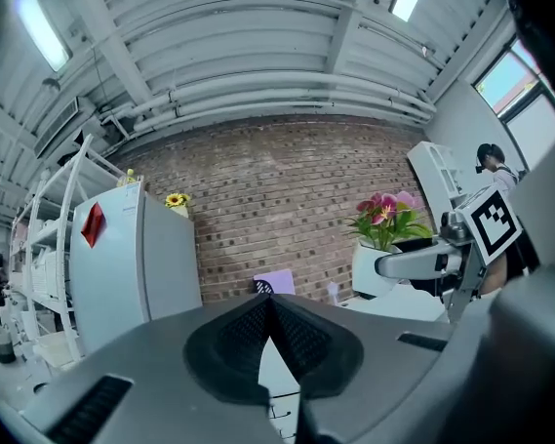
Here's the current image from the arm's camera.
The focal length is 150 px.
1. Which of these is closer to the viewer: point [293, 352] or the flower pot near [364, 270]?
point [293, 352]
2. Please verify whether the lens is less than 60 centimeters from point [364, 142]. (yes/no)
no
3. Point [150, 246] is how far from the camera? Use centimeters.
about 48.2 centimeters
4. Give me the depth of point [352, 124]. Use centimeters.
about 147.9 centimeters
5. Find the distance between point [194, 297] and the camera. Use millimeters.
about 758 millimeters
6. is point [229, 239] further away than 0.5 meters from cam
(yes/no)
yes
